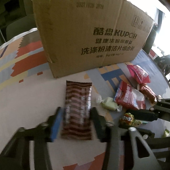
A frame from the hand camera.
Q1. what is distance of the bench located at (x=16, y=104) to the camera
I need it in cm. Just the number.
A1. 11.2

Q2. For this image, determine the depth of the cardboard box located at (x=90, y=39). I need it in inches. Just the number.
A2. 3.9

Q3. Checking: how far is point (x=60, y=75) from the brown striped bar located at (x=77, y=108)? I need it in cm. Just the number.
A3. 6.9

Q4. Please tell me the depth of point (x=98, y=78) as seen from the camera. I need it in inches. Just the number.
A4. 6.3

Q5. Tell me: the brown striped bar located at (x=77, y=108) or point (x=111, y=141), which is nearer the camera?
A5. point (x=111, y=141)

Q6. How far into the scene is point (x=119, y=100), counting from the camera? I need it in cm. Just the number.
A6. 12.4

